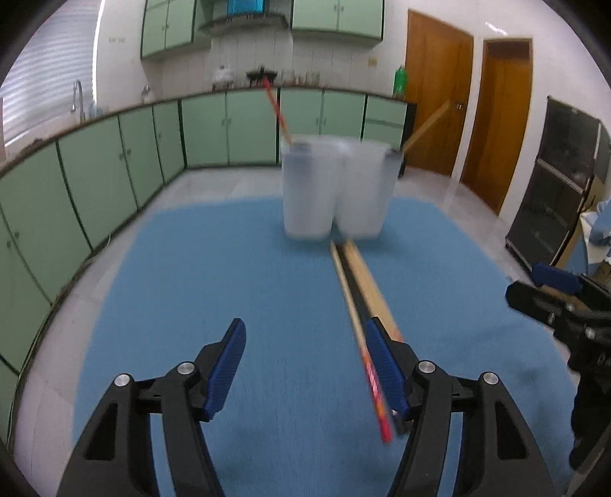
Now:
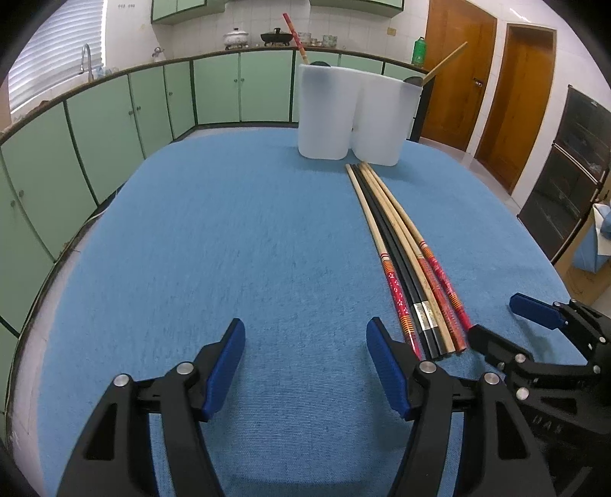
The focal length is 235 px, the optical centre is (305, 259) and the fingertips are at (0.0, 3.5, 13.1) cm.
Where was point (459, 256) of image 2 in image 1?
[437, 332]
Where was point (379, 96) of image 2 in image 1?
[361, 170]
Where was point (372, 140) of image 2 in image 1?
[356, 213]
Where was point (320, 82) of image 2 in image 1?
[302, 165]
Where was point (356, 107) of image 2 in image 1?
[338, 183]
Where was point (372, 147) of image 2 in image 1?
[355, 220]
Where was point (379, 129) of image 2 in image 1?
[362, 202]
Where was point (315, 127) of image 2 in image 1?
[299, 208]
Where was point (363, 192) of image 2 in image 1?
[347, 279]
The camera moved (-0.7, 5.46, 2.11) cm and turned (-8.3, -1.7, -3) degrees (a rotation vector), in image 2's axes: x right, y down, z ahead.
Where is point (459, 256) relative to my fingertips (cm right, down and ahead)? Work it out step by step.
Match in image 1: (437, 332)
Lens distortion: too large to triangulate
Depth ≈ 18.1 cm
Right of the camera ≈ 14.2 cm
Down from the camera ≈ -0.3 cm
From the fingertips = (right, down, depth) − fingertips = (14.2, -0.3, 18.1) − (0.0, 3.5, 13.1) = (14.2, -3.8, 5.0) cm
Is that point where the fingertips would close? no
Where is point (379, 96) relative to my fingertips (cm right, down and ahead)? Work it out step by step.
Match in image 1: (361, 170)
Lens distortion: too large to triangulate
Depth ≈ 21.1 cm
Right of the camera ≈ 8.5 cm
Down from the camera ≈ -18.6 cm
From the fingertips = (right, down, depth) − fingertips = (8.5, -18.6, 21.1) − (0.0, 3.5, 13.1) = (8.5, -22.1, 8.0) cm
Is that point where the fingertips would close? no
